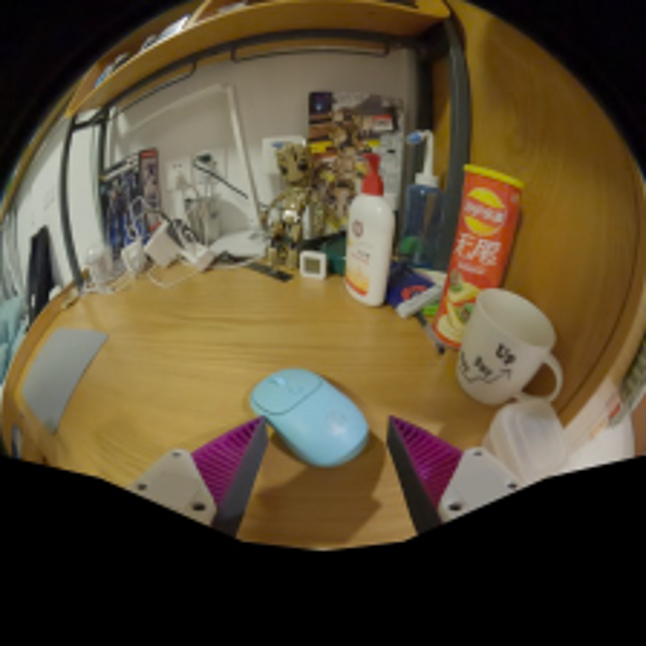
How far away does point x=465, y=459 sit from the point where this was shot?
0.085 m

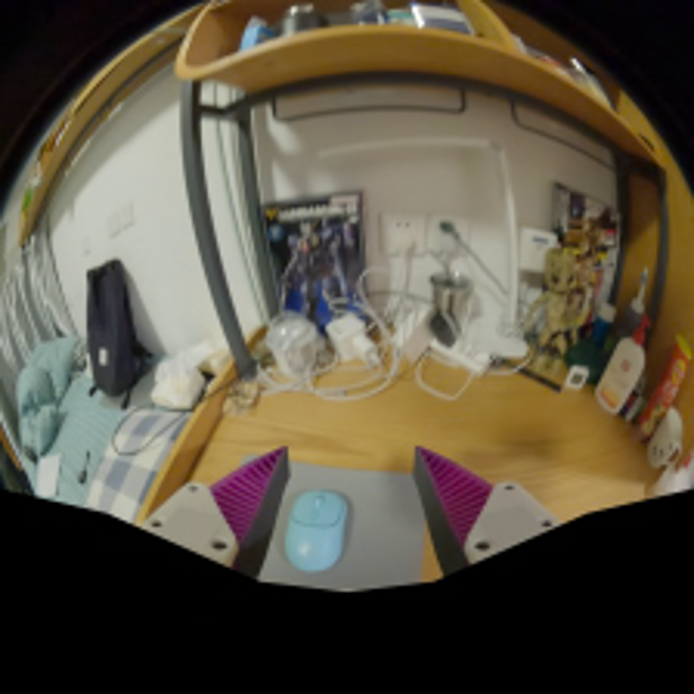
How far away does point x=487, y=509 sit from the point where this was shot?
0.078 m

